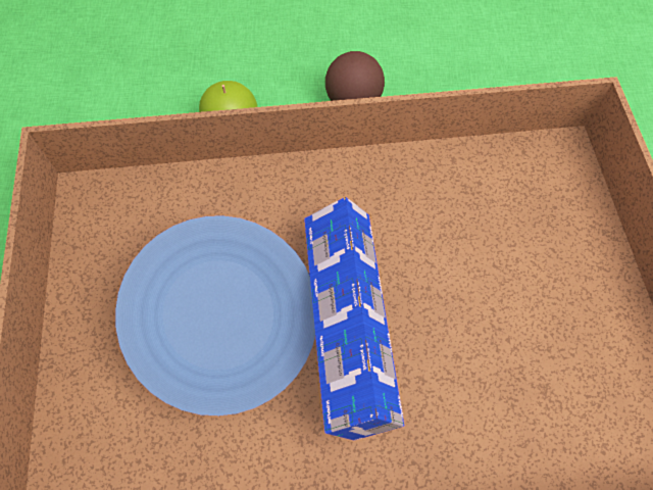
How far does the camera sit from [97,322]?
1.823 ft

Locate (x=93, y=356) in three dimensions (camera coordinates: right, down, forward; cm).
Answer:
(-21.7, 10.4, 54.1)

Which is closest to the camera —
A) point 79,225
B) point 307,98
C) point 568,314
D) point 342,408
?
point 342,408

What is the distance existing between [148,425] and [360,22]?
52.9 cm

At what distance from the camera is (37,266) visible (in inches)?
21.81

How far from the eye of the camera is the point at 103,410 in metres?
0.520

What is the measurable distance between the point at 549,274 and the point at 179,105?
0.446 m

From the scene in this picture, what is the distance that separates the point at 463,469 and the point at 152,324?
29.6 cm

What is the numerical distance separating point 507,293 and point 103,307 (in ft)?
1.291

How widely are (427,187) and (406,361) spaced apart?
193 mm

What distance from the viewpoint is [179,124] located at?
57.9 cm

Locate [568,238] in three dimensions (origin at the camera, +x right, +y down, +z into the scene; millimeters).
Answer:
(250, -7, 600)

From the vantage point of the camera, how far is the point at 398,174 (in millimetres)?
632

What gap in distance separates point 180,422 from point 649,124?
1.972 ft

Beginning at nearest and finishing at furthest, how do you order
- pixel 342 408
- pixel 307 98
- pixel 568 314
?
1. pixel 342 408
2. pixel 568 314
3. pixel 307 98

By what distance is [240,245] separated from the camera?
1.758ft

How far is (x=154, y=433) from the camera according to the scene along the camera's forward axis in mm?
512

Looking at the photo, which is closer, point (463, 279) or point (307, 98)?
point (463, 279)

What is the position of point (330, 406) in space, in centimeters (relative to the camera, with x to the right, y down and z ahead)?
(0.3, 12.6, 45.4)

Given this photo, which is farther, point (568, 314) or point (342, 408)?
point (568, 314)

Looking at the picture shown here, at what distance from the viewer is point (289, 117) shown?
0.590 metres

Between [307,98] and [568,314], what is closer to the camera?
[568,314]

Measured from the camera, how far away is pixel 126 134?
0.583 m
